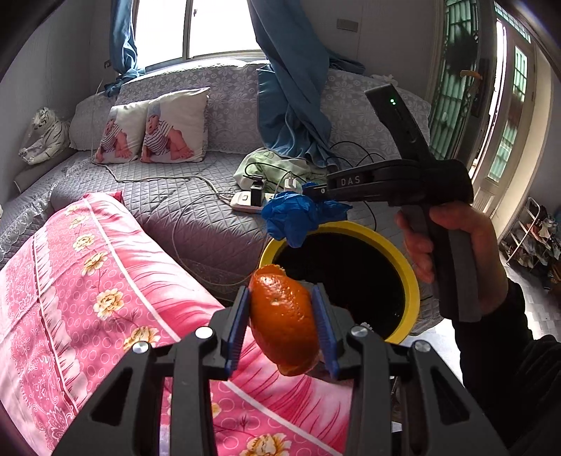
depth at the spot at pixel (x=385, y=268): 38 cm
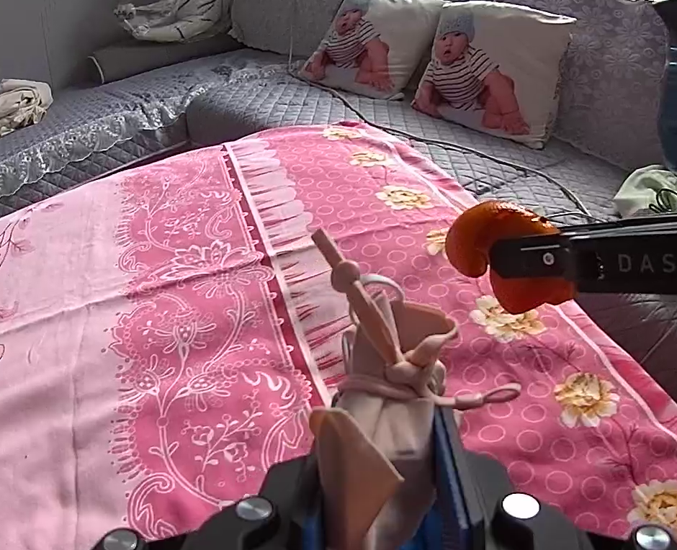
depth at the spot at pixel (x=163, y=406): 25 cm
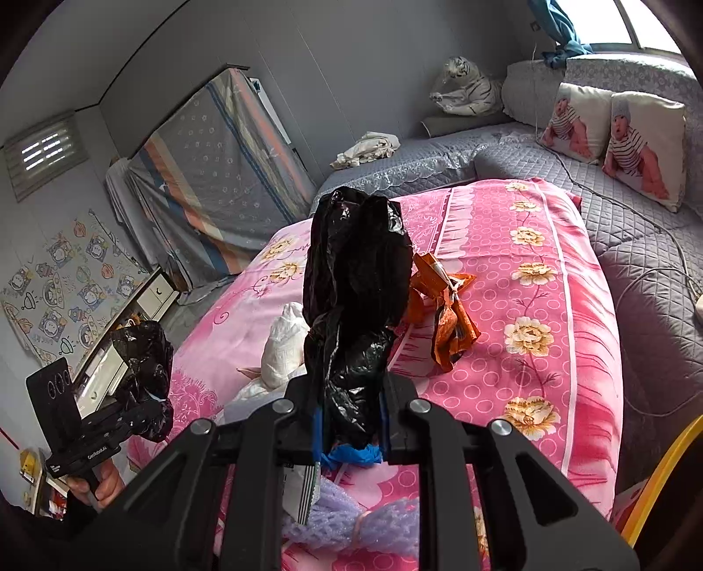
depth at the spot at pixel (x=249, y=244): 226 cm
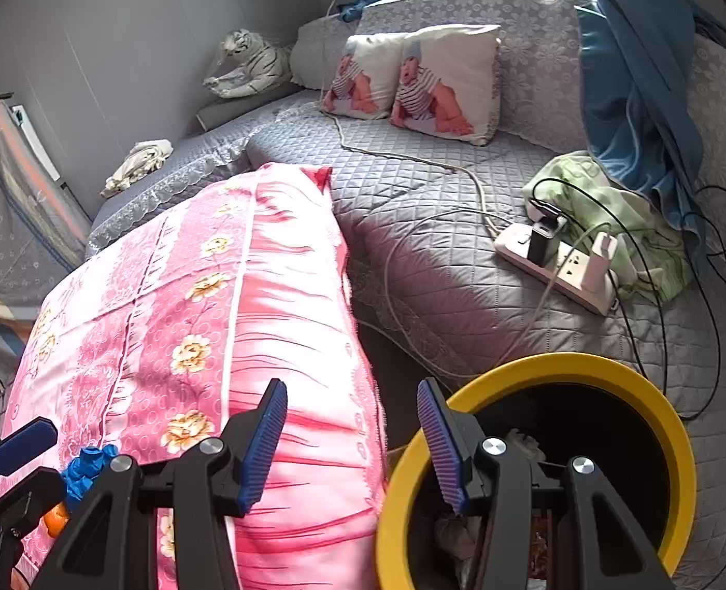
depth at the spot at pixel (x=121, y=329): 34 cm
